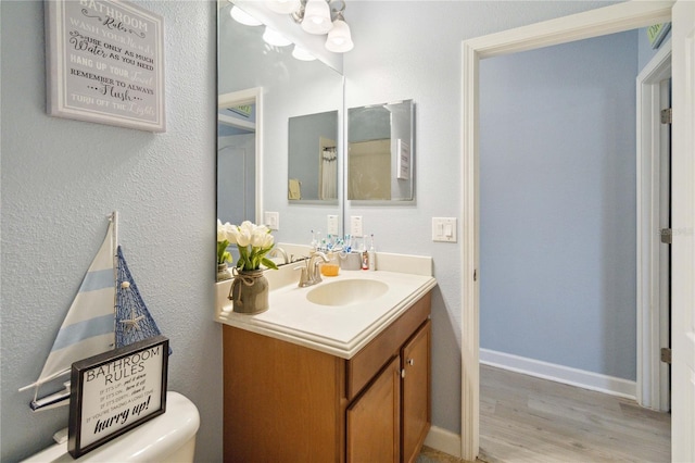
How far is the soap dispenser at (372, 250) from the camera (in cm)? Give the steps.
Opposite edges: (371, 233), (372, 270)
Real size ≈ 20.5 cm
Size in the image = sqrt((372 - 371)^2 + (270 - 233)^2) = 37 px
Focal length ≈ 340 px
Depth = focal length * real size / size in the image = 340 * 20.5 / 37 = 188.4 cm
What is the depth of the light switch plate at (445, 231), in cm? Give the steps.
Opposite edges: (431, 230), (456, 230)
Real size ≈ 12.6 cm
Size in the image = 456 - 431 = 25 px
Depth = focal length * real size / size in the image = 340 * 12.6 / 25 = 171.4 cm
